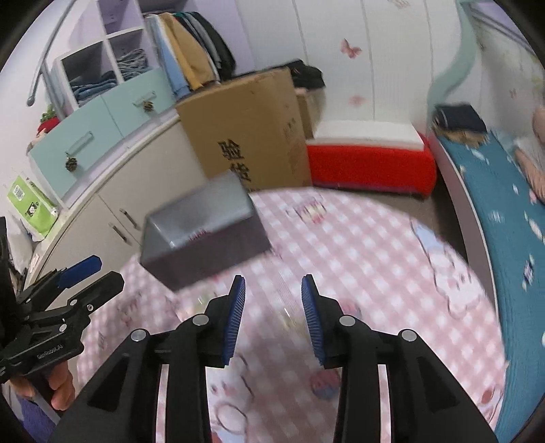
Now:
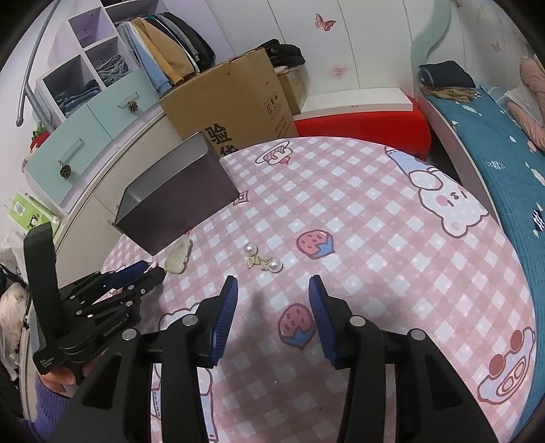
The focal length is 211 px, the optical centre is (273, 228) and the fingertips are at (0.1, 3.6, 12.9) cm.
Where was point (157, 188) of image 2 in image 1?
[195, 238]
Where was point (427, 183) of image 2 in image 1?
[442, 265]
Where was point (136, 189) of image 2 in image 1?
[164, 224]
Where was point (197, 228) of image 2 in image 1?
[224, 274]
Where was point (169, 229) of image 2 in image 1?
[194, 269]
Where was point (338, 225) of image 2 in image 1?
[365, 298]
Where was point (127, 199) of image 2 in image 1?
[154, 235]
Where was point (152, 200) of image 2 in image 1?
[186, 248]
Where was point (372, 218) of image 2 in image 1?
[393, 295]
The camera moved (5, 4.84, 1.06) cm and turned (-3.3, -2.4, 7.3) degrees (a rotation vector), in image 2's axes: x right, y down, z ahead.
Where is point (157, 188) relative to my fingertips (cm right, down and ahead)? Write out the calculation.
Same point in image 1: (195, 238)
Lens distortion: too large to triangulate
Depth by eye: about 19.4 cm
Right of the camera: about -12.1 cm
Down from the camera: about -4.1 cm
Offset = (right, down, depth) - fingertips = (-12.1, -4.1, 19.4) - (0.1, 3.6, 12.9) = (-12.2, -7.7, 6.5) cm
Between the fingers? no
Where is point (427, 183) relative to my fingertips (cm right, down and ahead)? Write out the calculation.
Same point in image 1: (442, 265)
Lens distortion: too large to triangulate
Depth by eye: about 15.9 cm
Right of the camera: about 14.7 cm
Down from the camera: about -4.3 cm
Offset = (right, down, depth) - fingertips = (14.7, -4.3, 15.9) - (0.1, 3.6, 12.9) = (14.6, -7.9, 3.0) cm
Between the fingers? no
